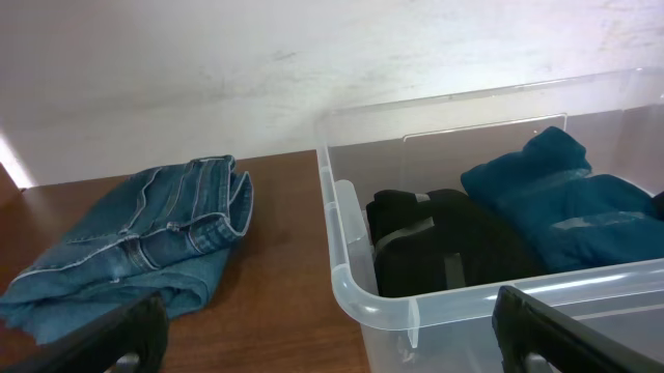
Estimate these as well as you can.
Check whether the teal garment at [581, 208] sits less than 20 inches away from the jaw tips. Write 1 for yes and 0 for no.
1

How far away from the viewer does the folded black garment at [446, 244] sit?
10.6 inches.

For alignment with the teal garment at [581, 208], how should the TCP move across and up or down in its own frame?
8.4 inches right / 2.8 inches down.

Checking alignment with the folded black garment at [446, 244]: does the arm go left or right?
Right.

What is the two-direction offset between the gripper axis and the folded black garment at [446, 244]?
3.6 inches right / 3.4 inches down.

